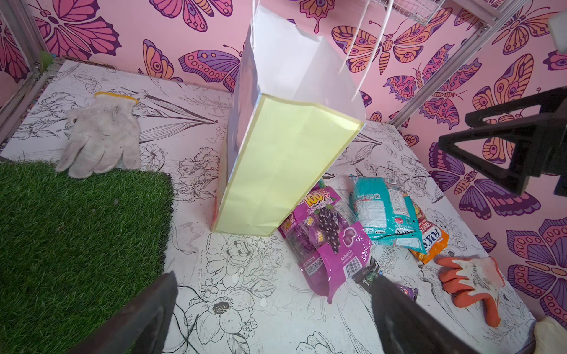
which object is farther from the fingertips, the bag at pixel x=296, y=119 or the purple grape pouch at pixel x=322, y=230? pick one please.
(a) the purple grape pouch (b) the bag
(a)
Would a 7in advance along the gripper axis move the fingertips beyond the level of the teal packet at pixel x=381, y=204?
(a) Yes (b) No
(b)
gripper stays still: does the teal packet need to go right to line up with it?
(a) No (b) Yes
(a)
Where is the teal packet vertically in the frame compared to the bag at pixel x=296, y=119, up or down?
(a) down (b) up
(a)
